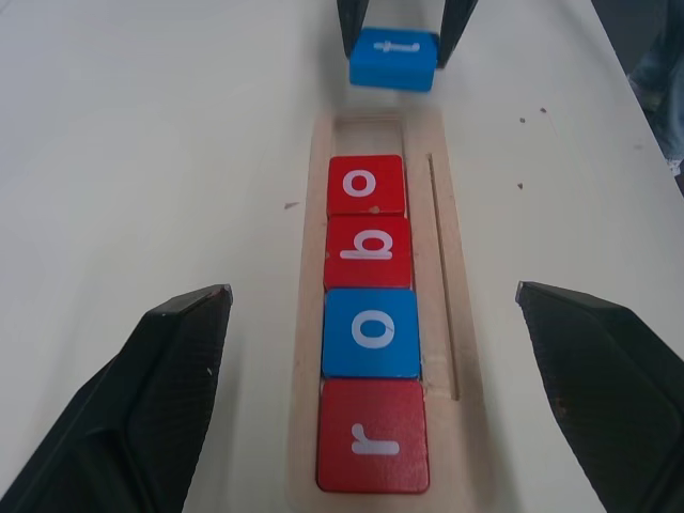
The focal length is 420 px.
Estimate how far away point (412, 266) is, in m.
0.137
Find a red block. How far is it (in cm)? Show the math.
Location: (371, 426)
Edges: (373, 379), (373, 492)
Apparent size = 492 - 379 = 113 px
Actual size ~ 2.7 cm
Distance from the camera = focal length * actual size / apparent size = 420 * 2.7 / 113 = 10.0 cm
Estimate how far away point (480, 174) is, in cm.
16.6
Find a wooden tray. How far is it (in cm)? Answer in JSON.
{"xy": [412, 136], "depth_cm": 17.3}
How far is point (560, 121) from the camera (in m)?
0.181
